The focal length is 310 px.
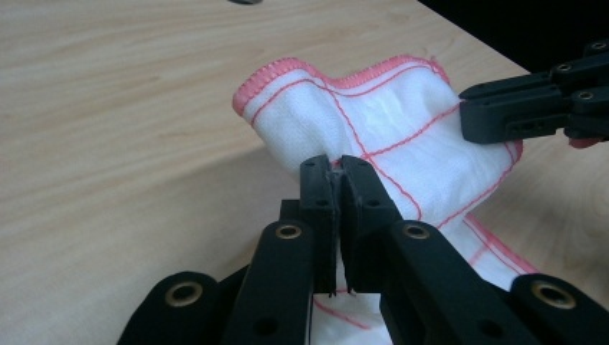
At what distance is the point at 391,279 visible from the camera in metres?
0.073

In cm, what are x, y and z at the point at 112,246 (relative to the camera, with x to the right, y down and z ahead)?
(-9.4, 3.7, 15.3)

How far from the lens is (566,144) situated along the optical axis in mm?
297

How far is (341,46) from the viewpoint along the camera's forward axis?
0.320 m

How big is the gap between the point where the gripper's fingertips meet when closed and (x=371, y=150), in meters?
0.024

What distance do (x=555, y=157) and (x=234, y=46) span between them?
0.307 metres

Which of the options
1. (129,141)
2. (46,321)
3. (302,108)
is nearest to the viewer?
(302,108)

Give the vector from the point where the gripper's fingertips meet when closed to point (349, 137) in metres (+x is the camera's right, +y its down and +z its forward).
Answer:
(0.007, -0.020, 0.004)

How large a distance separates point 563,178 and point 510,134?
0.179m

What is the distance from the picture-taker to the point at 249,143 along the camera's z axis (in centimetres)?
21.3

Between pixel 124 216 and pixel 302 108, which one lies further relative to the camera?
pixel 124 216

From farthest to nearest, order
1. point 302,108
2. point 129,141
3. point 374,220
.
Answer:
point 129,141 → point 302,108 → point 374,220

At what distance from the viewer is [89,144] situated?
0.612 feet

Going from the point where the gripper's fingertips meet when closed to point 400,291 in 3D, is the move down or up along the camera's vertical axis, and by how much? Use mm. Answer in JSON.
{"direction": "down", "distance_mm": 20}

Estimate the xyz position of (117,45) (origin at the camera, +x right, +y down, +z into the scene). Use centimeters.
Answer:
(-15.0, -10.2, 24.8)

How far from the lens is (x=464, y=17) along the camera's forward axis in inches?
17.72

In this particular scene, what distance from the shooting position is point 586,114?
0.124m

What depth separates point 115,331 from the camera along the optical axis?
132 mm

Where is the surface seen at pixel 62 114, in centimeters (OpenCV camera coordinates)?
(-15.3, -3.7, 19.6)

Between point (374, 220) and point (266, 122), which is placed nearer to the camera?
point (374, 220)

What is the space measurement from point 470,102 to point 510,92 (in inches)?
0.72

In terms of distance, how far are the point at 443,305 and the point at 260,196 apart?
0.483ft

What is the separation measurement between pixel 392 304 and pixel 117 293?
12.9 cm

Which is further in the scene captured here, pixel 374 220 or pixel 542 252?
pixel 542 252

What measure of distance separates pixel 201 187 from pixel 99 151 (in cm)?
6.5

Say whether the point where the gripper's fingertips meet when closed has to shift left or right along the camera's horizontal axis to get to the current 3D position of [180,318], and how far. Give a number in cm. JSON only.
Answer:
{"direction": "left", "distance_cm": 3.2}

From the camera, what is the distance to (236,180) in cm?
19.2
